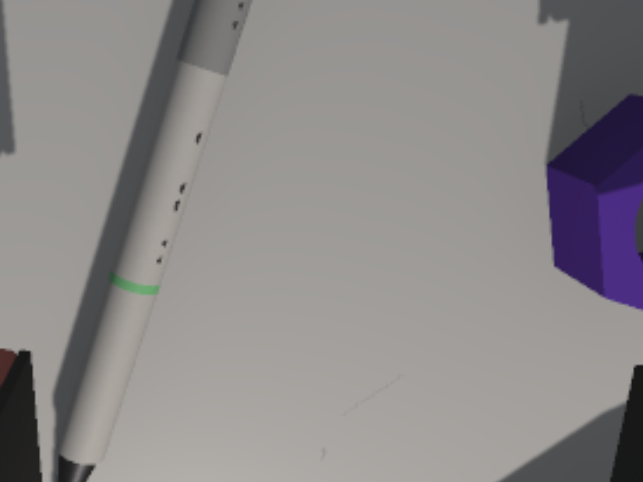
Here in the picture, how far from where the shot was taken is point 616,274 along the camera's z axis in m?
0.142

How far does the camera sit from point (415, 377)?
0.159 metres

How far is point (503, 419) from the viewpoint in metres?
0.165

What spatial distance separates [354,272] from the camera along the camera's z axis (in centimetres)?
15.1

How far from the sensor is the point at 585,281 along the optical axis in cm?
14.8

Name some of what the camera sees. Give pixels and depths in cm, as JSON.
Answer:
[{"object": "pen", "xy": [178, 139], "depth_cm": 12.9}]

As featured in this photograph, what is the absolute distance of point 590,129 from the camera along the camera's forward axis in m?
0.152

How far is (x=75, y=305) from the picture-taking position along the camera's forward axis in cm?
14.1

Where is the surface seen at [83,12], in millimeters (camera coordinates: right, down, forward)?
(-36, -34, 129)

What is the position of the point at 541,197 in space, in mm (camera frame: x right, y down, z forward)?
(38, -8, 155)

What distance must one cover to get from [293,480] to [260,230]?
0.156ft

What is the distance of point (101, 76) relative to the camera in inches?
5.20
